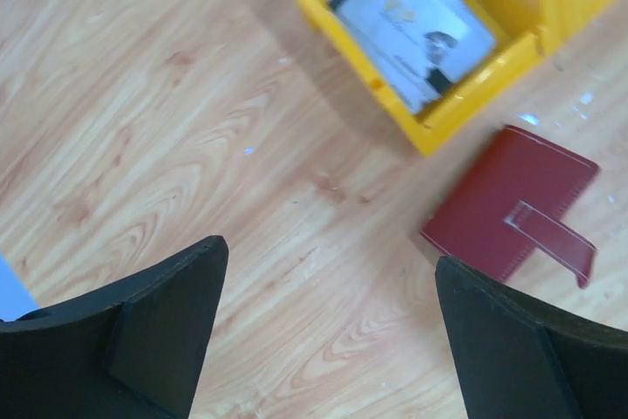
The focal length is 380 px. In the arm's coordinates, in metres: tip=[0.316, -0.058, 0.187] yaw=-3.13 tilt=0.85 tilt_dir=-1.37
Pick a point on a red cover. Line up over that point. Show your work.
Red cover: pixel (494, 222)
Spot straight below the gripper: (371, 228)
Gap right in the image ≈ 0.089 m
Gap up in the image ≈ 0.011 m
Image right, in the arm's axes = (cos(yaw), sin(yaw)) = (cos(-3.13), sin(-3.13)) = (-1.000, -0.012)
Image up, in the arm's axes = (-sin(yaw), cos(yaw)) = (0.012, -1.000)
Move = gap right × image right + gap up × image up = 0.089 × (-1.000, -0.012) + 0.011 × (0.012, -1.000) = (-0.089, -0.012) m
Goal = tip + move = (0.316, -0.058) + (-0.089, -0.012) = (0.227, -0.070) m
Length of the move = √((-0.089)² + (-0.012)²) = 0.090 m
Lined up already (within 0.02 m)? 0.090 ≥ 0.02, so no
